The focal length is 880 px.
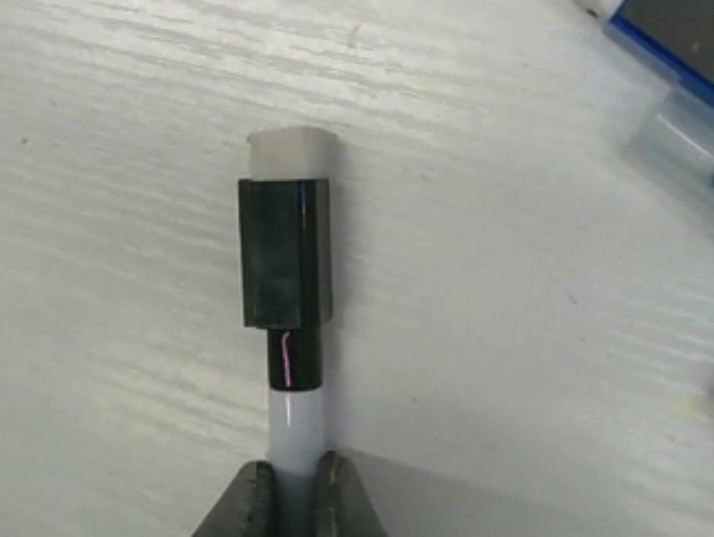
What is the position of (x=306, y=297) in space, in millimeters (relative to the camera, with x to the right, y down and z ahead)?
(-8, 5, 133)

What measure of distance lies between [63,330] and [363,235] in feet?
0.186

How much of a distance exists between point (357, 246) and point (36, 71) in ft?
0.202

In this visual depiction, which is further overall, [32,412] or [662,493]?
[32,412]

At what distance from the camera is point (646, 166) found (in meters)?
0.130

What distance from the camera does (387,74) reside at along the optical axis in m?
0.137

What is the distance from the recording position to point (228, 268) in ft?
0.476

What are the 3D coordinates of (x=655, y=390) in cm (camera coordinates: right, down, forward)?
(4.6, 1.9, 13.3)

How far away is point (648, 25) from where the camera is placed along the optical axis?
0.390ft

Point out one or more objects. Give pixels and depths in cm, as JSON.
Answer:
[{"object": "pen", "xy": [295, 420], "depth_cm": 13.7}]

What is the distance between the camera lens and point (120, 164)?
14.7 centimetres

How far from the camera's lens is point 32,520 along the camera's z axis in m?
0.158

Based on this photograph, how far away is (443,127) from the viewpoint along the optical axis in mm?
136

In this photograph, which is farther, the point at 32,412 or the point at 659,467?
the point at 32,412

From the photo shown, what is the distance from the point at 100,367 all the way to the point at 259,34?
0.062 m

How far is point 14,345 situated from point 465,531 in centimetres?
8.6

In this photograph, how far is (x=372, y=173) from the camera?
0.139 meters
